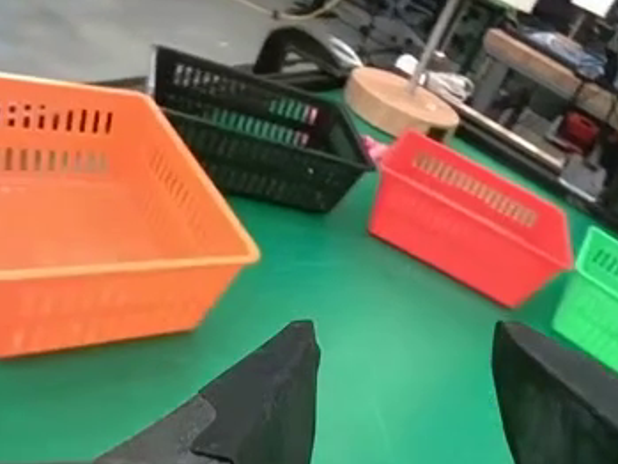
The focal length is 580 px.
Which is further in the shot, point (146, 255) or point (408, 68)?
point (408, 68)

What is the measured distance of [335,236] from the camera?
411mm

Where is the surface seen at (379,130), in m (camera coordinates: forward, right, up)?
(0.624, 0.078, 0.110)

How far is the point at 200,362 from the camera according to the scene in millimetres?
271

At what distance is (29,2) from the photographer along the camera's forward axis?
2.44m

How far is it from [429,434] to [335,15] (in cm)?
384.0

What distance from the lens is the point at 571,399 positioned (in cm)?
7.2

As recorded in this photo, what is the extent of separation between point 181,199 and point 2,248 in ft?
0.28

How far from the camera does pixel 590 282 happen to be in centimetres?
40.1

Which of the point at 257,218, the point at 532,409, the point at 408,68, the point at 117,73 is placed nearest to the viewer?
the point at 532,409

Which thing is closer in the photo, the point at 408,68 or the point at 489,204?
the point at 489,204

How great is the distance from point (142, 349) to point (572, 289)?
1.026ft

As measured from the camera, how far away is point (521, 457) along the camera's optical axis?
0.292 feet

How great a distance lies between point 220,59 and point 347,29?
48.10 inches

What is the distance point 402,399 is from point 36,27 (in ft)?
7.87

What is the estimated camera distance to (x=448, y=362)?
1.119ft

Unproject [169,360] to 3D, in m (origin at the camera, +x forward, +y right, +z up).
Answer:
(0.265, -0.063, -0.059)

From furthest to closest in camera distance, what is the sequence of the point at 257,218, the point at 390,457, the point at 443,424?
the point at 257,218, the point at 443,424, the point at 390,457

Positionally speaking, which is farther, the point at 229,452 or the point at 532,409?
the point at 532,409

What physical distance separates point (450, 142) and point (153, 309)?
1.716 feet

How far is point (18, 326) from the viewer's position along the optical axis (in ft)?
0.74

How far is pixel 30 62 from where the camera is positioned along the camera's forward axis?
6.679 feet

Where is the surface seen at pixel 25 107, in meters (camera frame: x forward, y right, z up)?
(0.313, -0.147, 0.065)
